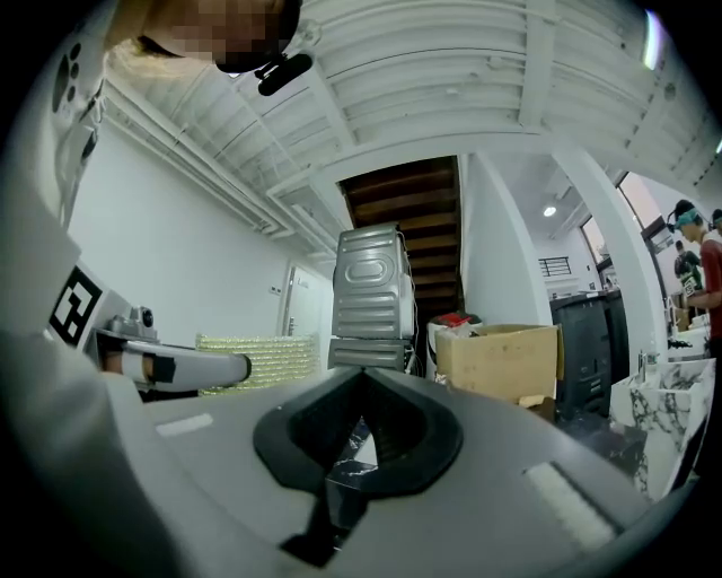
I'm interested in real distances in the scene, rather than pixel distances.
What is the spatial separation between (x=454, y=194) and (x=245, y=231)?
8.569ft

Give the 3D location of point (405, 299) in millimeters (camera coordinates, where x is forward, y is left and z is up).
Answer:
(1121, -276, -106)

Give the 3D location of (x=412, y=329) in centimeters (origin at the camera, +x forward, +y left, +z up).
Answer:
(104.7, -30.6, -28.8)

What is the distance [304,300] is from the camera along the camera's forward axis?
9.769 ft

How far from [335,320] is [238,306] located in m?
1.528

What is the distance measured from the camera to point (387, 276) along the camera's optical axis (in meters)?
1.122

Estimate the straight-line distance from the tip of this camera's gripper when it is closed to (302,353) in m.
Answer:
0.080

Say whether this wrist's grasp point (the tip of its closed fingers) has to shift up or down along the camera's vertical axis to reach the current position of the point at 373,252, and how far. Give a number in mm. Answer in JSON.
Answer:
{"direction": "up", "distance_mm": 280}

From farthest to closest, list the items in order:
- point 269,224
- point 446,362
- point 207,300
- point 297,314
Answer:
point 297,314, point 269,224, point 207,300, point 446,362

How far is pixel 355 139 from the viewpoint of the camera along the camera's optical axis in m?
1.307

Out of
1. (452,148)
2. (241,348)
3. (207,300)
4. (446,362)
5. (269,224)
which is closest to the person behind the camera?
(241,348)

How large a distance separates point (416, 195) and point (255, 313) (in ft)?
8.153

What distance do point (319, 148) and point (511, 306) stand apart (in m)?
2.222

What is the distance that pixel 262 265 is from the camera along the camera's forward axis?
2.234 metres

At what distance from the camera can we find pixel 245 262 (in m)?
1.978

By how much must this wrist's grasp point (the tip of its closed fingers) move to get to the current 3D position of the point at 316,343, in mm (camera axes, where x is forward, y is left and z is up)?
(66, 44, -11)

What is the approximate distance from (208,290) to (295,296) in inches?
55.59

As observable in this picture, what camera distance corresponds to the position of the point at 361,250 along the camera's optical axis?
1247mm

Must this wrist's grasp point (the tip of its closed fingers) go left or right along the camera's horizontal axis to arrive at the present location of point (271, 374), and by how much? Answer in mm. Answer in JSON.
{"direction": "left", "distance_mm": 80}

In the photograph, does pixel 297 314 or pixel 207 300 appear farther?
pixel 297 314

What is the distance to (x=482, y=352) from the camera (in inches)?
23.25

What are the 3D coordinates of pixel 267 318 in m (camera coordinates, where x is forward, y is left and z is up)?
(2.238, 1.385, -0.504)

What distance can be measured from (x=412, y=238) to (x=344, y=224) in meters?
0.919

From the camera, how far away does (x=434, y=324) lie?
1570 millimetres

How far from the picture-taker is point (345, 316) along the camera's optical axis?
44.52 inches

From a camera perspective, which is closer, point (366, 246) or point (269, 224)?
point (366, 246)

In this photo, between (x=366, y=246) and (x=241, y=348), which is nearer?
(x=241, y=348)
